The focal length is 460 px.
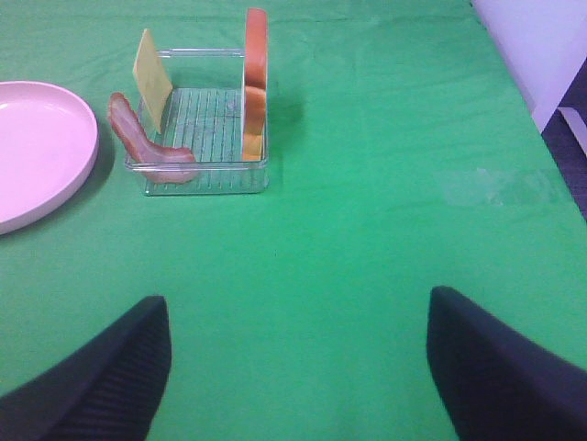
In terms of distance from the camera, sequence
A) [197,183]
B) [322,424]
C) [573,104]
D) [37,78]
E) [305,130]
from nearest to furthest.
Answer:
[322,424], [197,183], [305,130], [37,78], [573,104]

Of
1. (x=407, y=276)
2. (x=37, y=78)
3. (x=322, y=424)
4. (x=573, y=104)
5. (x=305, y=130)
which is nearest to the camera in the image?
(x=322, y=424)

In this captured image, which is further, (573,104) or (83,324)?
(573,104)

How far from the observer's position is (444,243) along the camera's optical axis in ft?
1.400

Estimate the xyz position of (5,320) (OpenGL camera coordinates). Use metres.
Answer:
(-0.227, -0.092, -0.366)

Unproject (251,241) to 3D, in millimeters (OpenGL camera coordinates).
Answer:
(-38, -34, -422)

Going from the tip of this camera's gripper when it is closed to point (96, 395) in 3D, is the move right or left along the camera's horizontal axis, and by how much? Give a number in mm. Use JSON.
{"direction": "left", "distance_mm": 33}

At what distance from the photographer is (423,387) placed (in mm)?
342

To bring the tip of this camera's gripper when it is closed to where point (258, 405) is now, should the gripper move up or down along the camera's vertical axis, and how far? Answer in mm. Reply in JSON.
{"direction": "down", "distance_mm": 113}

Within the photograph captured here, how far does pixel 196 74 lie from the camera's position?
58.2cm

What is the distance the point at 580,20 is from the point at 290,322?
0.448 meters

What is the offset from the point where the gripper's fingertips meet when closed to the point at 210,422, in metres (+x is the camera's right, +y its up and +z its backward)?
(-0.058, -0.121, -0.203)

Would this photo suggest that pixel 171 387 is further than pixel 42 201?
No

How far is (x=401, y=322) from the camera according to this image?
14.73 inches

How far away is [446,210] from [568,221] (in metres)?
0.116

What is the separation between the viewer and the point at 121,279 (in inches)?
15.43

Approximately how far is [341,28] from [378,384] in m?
0.502

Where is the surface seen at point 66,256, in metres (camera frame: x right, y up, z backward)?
(-0.199, -0.046, -0.405)

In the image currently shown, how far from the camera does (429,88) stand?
1.896 feet

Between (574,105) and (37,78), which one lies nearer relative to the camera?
(37,78)

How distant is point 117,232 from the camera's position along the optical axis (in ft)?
1.388

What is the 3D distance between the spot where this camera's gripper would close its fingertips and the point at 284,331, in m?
0.256

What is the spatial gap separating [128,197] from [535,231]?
39.1 cm

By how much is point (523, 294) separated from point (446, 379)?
1.079 ft

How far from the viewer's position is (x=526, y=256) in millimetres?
420

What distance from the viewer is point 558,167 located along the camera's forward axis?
0.499 metres

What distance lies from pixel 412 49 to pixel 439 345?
59.1cm
